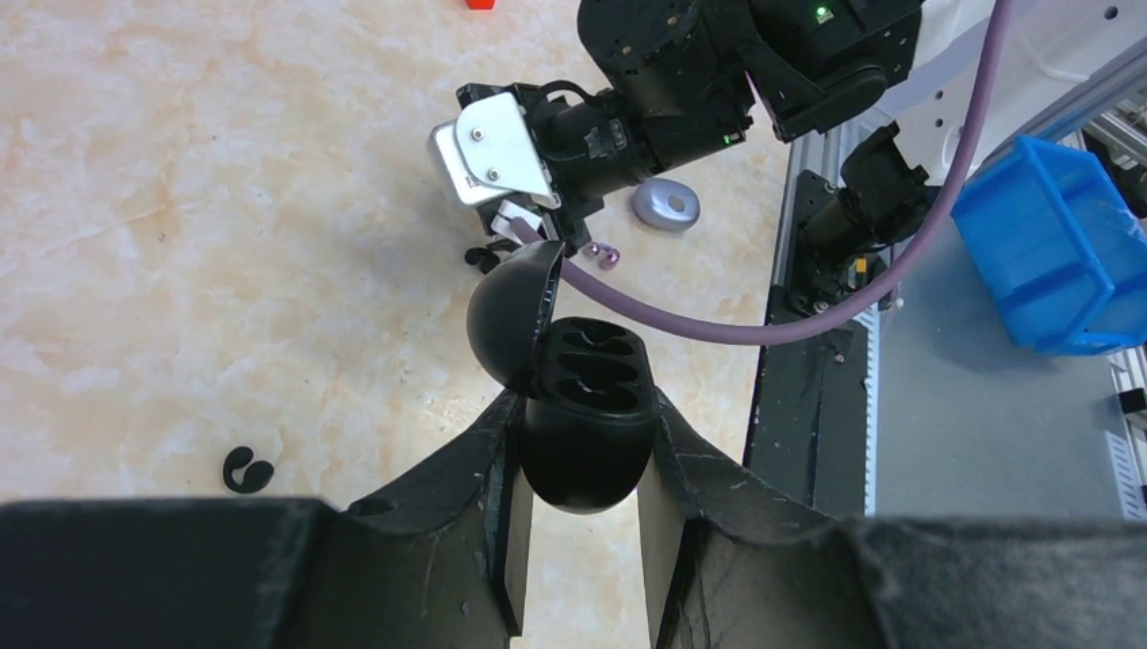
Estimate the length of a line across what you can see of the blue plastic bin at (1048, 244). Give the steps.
Real span ≈ 25.6 cm
Edge pixels: (1013, 152), (1110, 352)
Apparent span = √((1110 − 1013)² + (352 − 152)²) = 222 px
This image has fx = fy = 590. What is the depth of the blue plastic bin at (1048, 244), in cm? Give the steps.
Distance = focal length × real span ÷ apparent span = 590 × 25.6 ÷ 222 = 68.0 cm
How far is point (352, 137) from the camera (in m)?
0.452
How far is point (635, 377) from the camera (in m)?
0.120
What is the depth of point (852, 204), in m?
0.551
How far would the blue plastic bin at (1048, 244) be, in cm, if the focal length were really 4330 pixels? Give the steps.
Distance = focal length × real span ÷ apparent span = 4330 × 25.6 ÷ 222 = 499.3 cm
